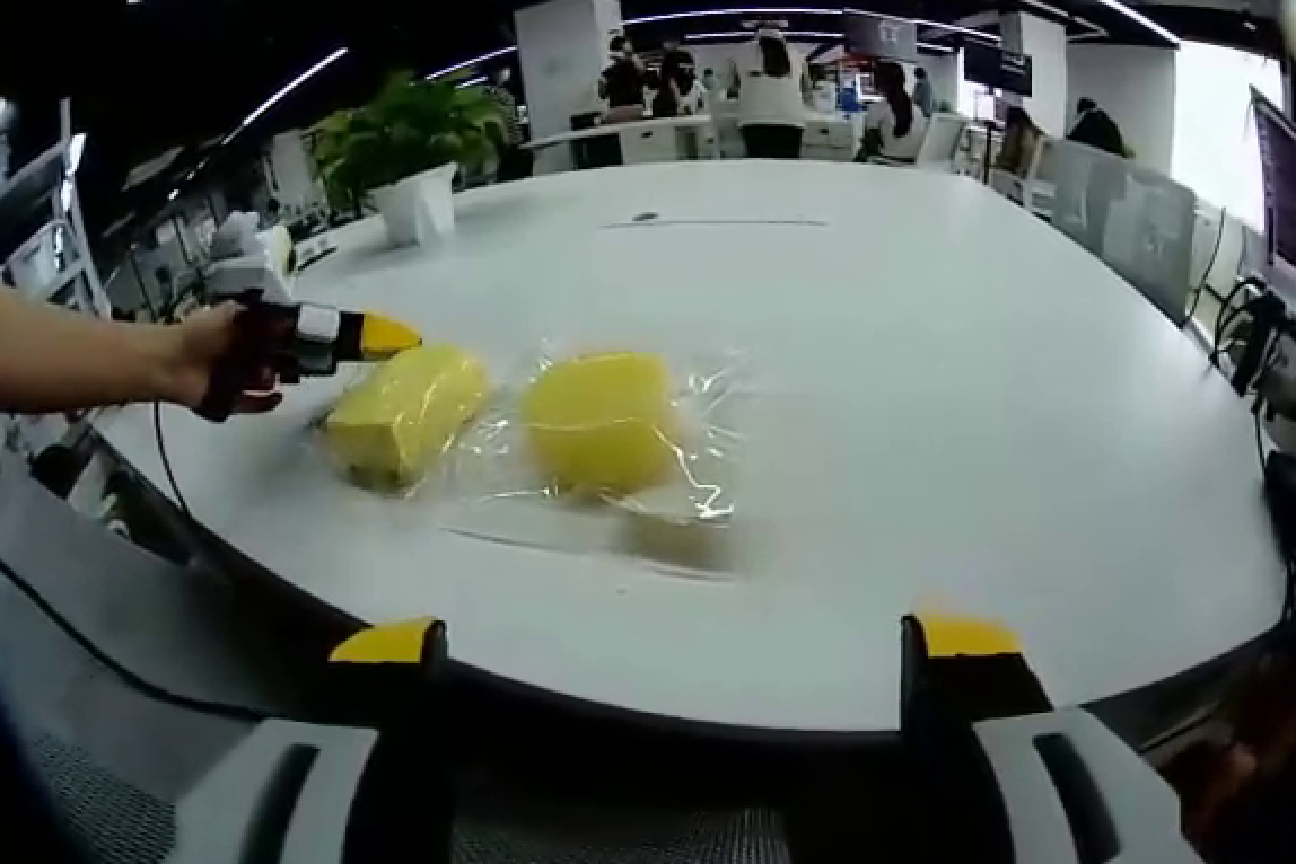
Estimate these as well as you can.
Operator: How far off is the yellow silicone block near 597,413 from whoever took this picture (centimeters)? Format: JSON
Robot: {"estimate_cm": 21.7}
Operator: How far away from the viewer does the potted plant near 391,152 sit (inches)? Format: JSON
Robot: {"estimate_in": 24.0}
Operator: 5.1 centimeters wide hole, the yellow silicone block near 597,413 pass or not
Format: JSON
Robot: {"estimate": false}
